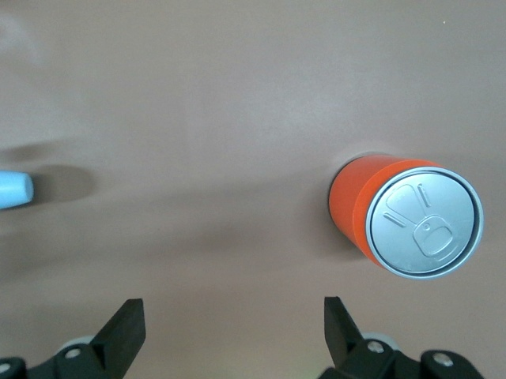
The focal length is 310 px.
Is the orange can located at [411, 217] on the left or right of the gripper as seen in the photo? Right, as far as I can tell.
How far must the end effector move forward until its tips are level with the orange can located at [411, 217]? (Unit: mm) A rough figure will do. 263mm in the pointing direction.
